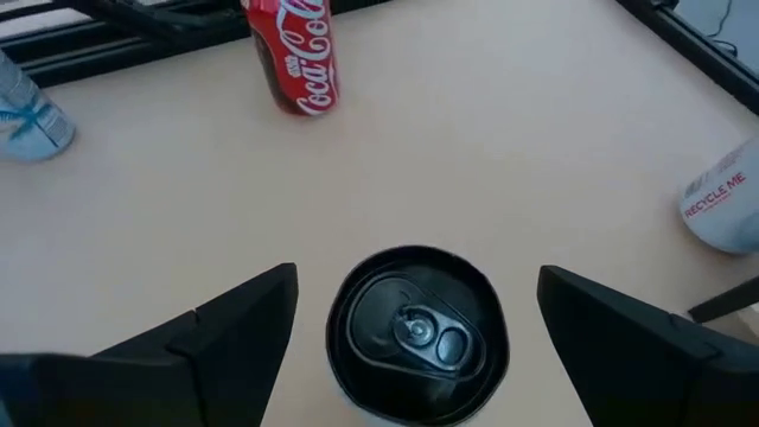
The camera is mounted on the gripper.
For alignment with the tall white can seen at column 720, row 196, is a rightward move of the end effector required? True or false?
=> true
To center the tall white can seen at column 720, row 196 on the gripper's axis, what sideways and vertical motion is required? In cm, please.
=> right: 22.9 and down: 2.7
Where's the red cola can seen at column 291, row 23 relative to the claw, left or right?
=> left
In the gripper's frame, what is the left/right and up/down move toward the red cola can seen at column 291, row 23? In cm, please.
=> left: 7.8 and up: 8.9
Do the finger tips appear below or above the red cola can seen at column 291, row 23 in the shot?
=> below
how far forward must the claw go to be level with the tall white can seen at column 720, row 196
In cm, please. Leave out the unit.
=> 16.2
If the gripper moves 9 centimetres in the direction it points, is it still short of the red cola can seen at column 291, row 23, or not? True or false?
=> true
